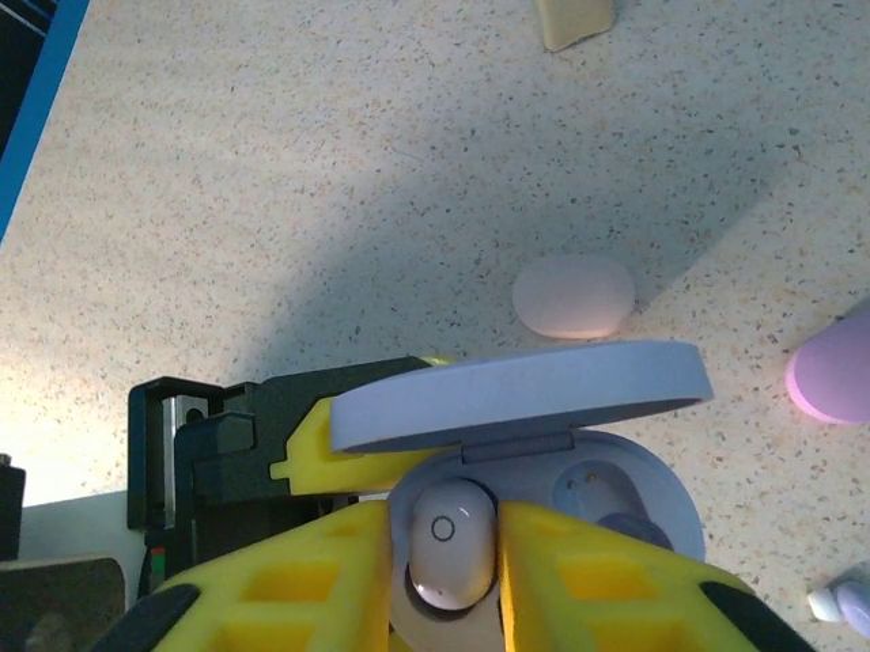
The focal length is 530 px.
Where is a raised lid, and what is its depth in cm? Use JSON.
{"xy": [524, 394], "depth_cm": 6.8}
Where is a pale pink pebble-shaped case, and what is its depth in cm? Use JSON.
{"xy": [574, 296], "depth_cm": 26.1}
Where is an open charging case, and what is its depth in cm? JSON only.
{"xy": [639, 476], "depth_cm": 9.5}
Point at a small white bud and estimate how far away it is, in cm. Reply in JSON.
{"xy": [846, 598], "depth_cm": 21.5}
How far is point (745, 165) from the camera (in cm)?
26.7
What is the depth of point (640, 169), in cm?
28.6
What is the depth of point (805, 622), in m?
0.224
